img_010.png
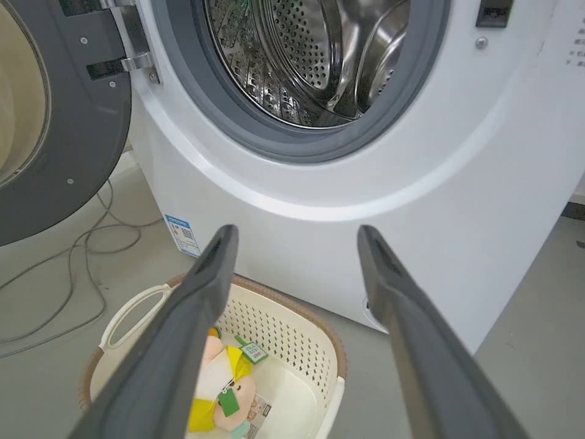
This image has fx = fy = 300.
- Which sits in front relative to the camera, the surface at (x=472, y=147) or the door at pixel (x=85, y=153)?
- the surface at (x=472, y=147)
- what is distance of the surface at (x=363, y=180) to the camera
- 363 mm
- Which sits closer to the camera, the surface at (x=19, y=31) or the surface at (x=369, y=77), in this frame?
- the surface at (x=19, y=31)
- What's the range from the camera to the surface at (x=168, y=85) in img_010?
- 428 mm
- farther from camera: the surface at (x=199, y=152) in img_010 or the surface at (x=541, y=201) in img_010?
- the surface at (x=199, y=152) in img_010
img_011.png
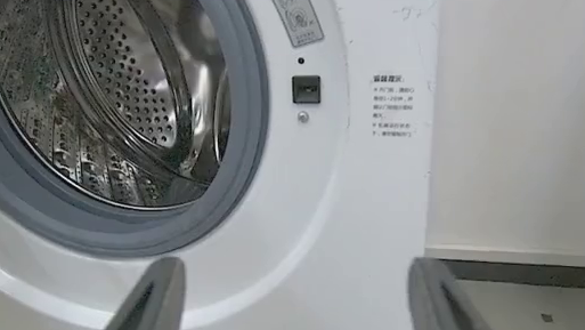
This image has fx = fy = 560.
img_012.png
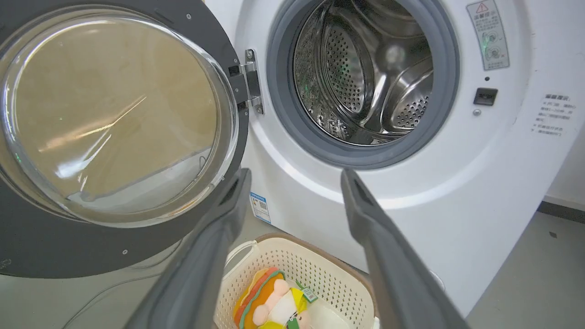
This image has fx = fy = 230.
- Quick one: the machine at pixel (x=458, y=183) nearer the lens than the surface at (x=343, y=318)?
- yep
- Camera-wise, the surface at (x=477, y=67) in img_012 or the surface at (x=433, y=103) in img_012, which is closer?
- the surface at (x=477, y=67) in img_012
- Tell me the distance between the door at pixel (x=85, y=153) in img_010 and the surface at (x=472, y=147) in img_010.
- 474 mm
